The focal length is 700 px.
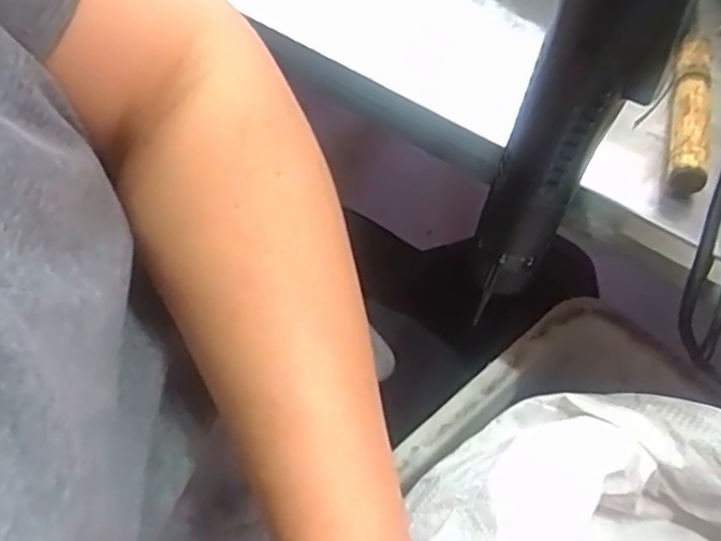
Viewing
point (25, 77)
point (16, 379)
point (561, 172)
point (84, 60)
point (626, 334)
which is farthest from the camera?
point (626, 334)

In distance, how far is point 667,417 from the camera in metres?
0.32

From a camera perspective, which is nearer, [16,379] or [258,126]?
[16,379]

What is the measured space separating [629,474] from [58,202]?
0.25m

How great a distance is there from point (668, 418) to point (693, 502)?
4.4 centimetres

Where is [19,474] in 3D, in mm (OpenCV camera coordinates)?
(-82, 49, 170)

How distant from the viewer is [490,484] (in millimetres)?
297

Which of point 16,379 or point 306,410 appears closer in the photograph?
point 16,379

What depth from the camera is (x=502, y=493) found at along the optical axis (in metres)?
0.29

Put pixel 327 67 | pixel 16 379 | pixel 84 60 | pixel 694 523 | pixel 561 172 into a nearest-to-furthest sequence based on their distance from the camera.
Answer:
1. pixel 16 379
2. pixel 84 60
3. pixel 561 172
4. pixel 694 523
5. pixel 327 67

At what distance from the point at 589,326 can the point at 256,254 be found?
26.6 cm

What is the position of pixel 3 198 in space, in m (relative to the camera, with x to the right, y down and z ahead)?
(-0.095, -0.019, 0.189)

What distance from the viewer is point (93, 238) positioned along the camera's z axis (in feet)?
0.74

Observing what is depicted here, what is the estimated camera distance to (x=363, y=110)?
1.274 feet

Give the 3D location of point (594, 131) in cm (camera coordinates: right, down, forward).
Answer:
(8.9, -5.3, 26.2)

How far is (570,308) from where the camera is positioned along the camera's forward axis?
43.5 cm

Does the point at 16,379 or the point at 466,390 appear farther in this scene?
the point at 466,390

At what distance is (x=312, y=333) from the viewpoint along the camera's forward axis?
0.23 m

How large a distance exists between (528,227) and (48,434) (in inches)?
8.12

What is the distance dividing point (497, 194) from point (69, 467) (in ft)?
0.66

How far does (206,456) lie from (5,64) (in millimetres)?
175

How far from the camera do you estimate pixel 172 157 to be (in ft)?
0.77

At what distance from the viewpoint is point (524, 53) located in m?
0.39
